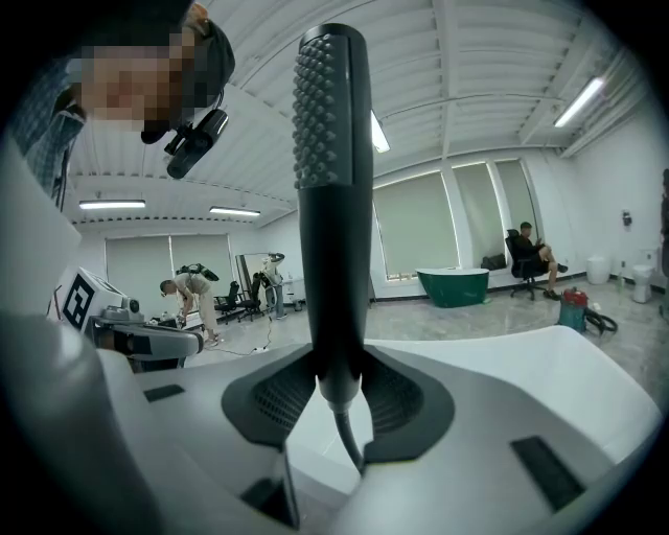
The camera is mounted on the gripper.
### At which pixel can you see the green tub, and how far away, in m?
x=452, y=284, 2.34 meters

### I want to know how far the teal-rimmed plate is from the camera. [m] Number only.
can't see any teal-rimmed plate

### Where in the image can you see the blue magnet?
not in the image

